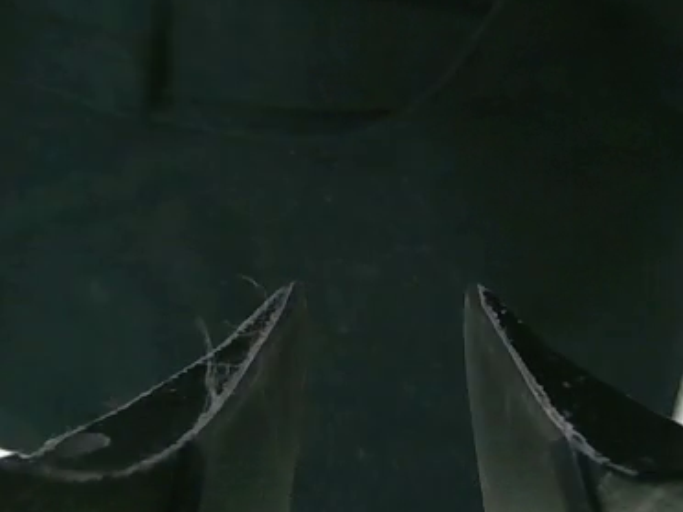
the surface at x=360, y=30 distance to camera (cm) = 19
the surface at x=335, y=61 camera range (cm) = 19
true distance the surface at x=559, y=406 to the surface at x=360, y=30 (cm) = 13
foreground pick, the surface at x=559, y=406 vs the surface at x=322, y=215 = surface at x=559, y=406
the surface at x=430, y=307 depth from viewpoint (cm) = 21
